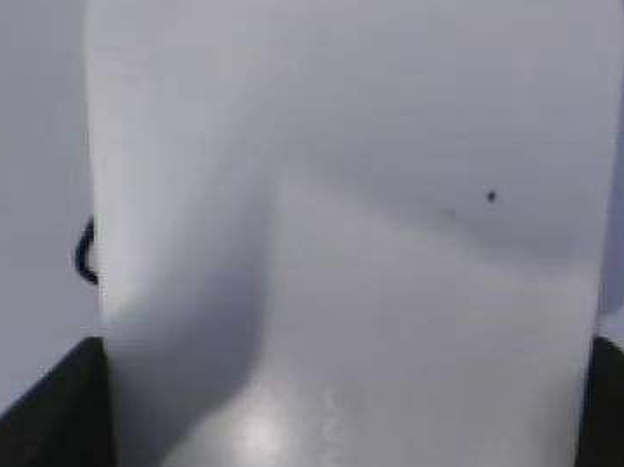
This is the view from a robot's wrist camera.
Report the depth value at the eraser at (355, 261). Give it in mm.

Around 103 mm.

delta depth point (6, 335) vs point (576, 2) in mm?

Around 62 mm.

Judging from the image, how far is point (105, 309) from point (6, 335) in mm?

Around 56 mm.

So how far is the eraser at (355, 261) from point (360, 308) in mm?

Around 6 mm.

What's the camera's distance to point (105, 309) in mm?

Around 107 mm.

